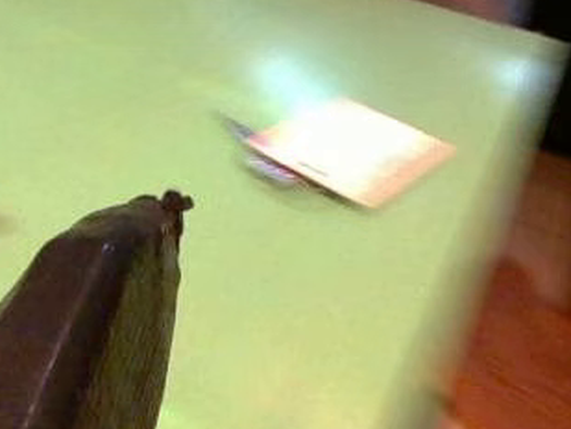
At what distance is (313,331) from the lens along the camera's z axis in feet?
0.838

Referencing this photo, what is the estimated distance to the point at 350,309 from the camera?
26.6 centimetres

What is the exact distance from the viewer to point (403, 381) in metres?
0.242

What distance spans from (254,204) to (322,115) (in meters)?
0.086

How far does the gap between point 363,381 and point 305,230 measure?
78 millimetres

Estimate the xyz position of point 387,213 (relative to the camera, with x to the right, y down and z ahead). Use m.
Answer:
(0.043, -0.001, 0.314)

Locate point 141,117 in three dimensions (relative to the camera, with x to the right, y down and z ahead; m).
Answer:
(-0.068, -0.046, 0.356)

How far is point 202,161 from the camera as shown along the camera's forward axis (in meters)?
0.331

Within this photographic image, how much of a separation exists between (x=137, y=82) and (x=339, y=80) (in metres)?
0.111

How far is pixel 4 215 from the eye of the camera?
0.282 m

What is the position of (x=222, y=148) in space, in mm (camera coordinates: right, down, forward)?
(-28, -30, 341)

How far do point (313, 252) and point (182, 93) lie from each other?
5.28 inches

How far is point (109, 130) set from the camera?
343mm

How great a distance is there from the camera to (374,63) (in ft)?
1.460

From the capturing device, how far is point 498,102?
418 millimetres

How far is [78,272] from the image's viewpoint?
0.248 feet
